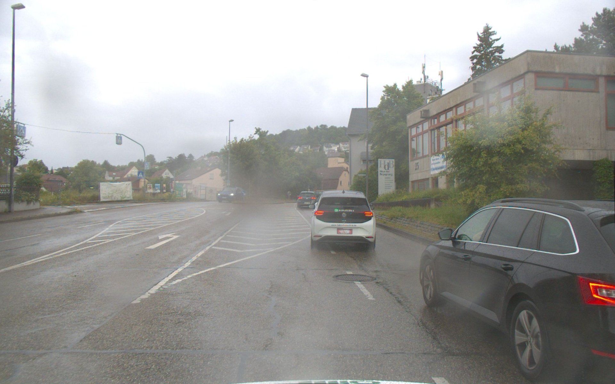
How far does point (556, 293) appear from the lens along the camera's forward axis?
3999 mm

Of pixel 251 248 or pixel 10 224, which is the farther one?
pixel 10 224

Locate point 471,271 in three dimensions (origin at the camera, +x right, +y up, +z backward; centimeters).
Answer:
(173, -86, -563)

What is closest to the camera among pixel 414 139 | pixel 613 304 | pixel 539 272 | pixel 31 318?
pixel 613 304

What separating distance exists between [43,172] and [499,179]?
88.0ft

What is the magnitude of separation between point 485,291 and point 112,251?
404 inches

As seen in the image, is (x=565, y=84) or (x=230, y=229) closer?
(x=230, y=229)

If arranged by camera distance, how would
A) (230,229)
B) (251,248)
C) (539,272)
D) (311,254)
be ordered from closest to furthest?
(539,272) < (311,254) < (251,248) < (230,229)

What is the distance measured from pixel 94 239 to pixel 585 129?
72.9 ft

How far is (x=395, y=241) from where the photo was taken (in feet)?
53.6

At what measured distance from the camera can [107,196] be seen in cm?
5125

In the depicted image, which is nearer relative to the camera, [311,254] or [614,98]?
[311,254]

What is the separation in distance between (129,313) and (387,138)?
3770cm

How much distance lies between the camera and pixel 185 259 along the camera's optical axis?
447 inches

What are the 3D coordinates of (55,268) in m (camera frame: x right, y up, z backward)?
(-5.01, -1.48, -10.08)

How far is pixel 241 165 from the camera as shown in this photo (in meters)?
68.6

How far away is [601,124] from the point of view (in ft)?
82.5

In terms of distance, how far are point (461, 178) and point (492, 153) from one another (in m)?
1.32

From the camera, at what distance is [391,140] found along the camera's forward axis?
151 feet

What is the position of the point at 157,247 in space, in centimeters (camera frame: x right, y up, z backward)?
(-417, -149, -1385)

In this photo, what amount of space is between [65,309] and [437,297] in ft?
15.9

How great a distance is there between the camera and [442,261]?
680 cm

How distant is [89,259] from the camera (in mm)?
11303
